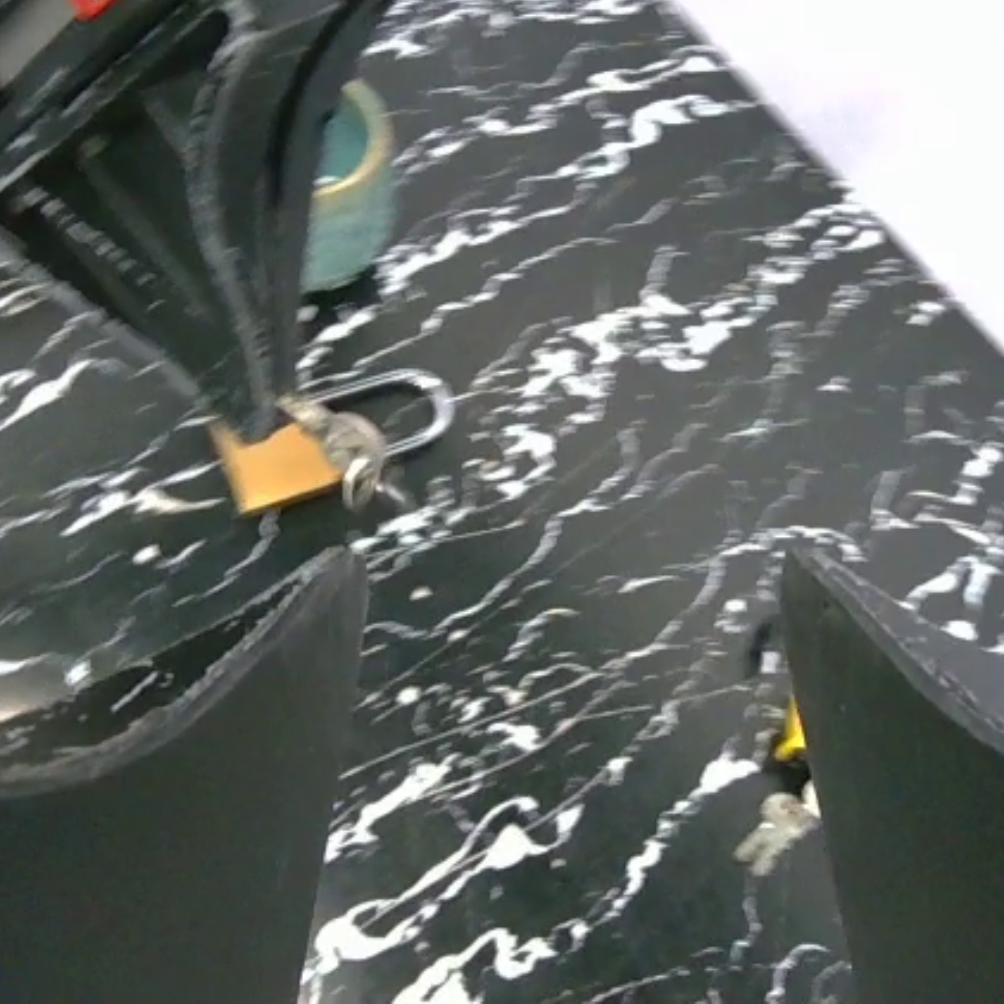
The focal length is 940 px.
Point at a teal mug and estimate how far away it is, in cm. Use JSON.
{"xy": [350, 196], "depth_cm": 44.6}
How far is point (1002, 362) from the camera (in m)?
0.62
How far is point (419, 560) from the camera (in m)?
0.46
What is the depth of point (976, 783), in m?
0.07
